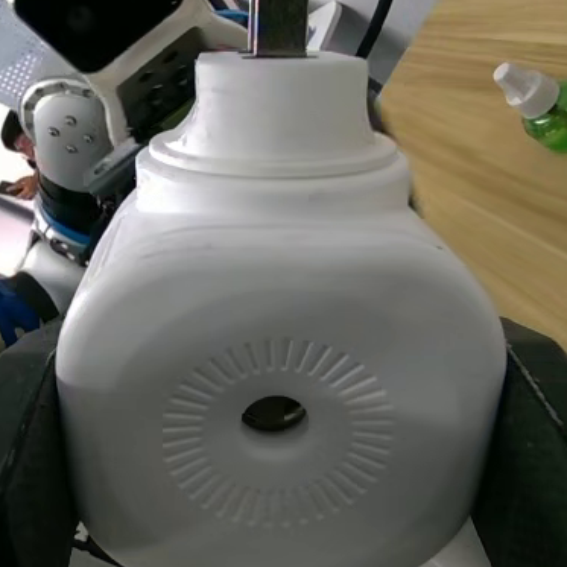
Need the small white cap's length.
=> 44 mm
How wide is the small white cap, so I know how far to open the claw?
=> 26 mm
